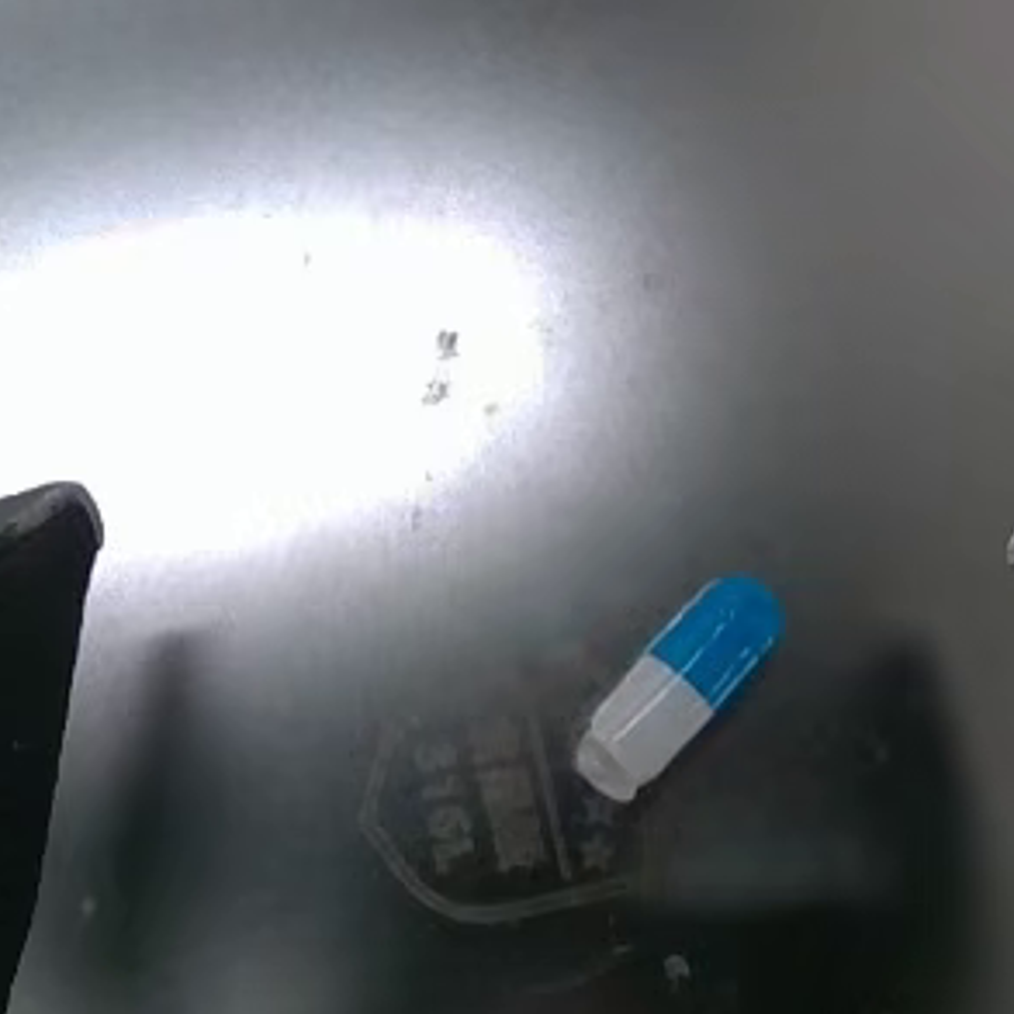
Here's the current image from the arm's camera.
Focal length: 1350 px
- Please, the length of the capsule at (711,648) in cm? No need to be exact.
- My estimate is 2 cm.
